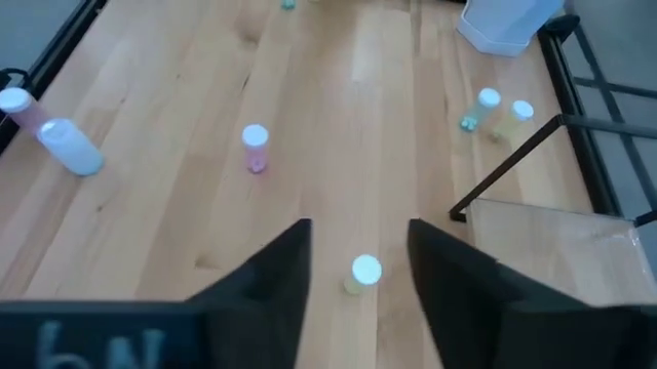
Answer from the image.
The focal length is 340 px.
vertical distance from gripper axis to the yellowish bottle located at (361,276) (tool frame)? Use centimetres. down 12.3 centimeters
left or right for the yellowish bottle located at (361,276) right
how far do the fingers have to go forward to get to the yellowish bottle located at (361,276)
Use centimetres. 15.0 centimeters
